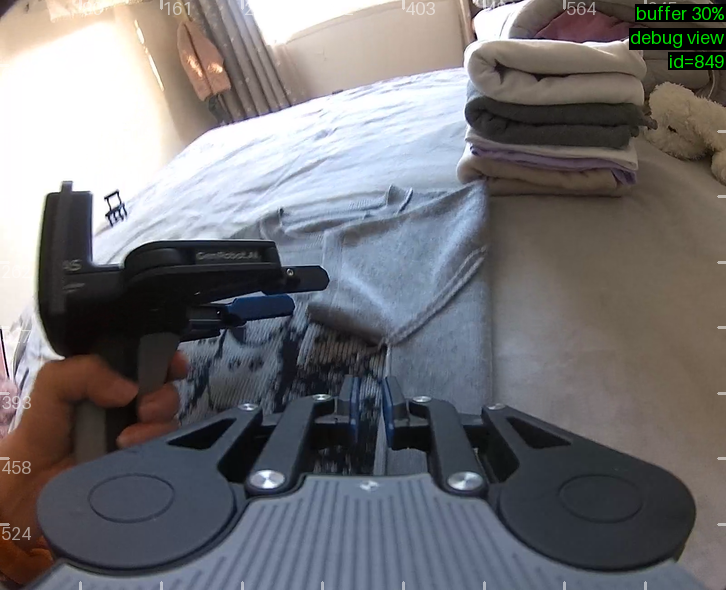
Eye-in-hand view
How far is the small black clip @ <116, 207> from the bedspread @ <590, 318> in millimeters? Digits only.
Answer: 1314
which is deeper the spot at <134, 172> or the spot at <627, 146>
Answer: spot at <134, 172>
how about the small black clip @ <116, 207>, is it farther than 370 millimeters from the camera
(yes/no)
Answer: yes
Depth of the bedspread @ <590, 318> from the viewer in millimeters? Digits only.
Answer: 185
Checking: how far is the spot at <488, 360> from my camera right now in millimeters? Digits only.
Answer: 185
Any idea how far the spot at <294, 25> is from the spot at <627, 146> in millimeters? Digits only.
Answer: 2515
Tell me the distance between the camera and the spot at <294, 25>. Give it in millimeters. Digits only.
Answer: 1757
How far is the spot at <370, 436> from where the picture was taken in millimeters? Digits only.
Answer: 174
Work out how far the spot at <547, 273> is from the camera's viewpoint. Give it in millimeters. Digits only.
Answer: 222
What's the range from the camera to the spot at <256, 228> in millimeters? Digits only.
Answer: 410
